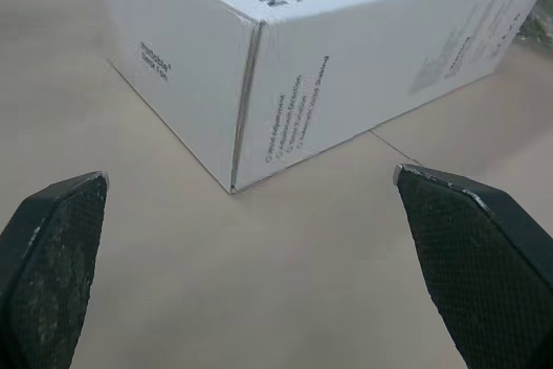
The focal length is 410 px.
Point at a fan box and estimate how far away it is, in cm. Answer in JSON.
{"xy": [323, 27], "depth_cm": 16.3}
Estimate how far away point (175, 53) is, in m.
0.196
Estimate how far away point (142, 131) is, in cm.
22.2
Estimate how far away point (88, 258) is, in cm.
8.4
